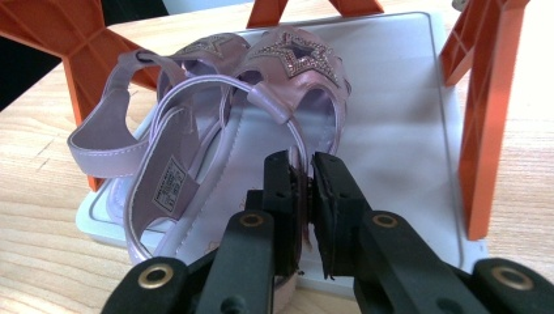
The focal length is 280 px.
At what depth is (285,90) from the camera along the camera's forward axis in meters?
0.119

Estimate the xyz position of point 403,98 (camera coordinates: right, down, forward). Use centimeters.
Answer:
(8.5, -4.0, 19.0)

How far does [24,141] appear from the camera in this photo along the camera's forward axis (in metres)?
0.297

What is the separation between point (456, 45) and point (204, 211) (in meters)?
0.181

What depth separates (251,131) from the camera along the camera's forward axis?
0.205 m

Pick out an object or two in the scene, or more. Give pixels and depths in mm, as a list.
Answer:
- orange legs (488, 110): 109 mm

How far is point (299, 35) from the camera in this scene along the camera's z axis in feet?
0.503

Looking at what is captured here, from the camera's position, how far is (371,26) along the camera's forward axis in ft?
0.835

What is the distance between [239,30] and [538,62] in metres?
0.263

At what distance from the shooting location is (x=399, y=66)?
21.2 centimetres

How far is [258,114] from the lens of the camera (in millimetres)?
214

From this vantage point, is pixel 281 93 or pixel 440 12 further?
pixel 440 12

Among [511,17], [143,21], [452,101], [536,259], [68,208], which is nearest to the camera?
[511,17]

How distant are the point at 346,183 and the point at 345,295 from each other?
0.073 m

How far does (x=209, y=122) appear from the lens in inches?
8.10

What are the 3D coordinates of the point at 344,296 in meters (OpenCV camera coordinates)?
(0.032, 0.064, 0.131)

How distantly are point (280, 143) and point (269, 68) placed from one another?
7.4 cm

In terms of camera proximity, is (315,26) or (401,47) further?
(315,26)
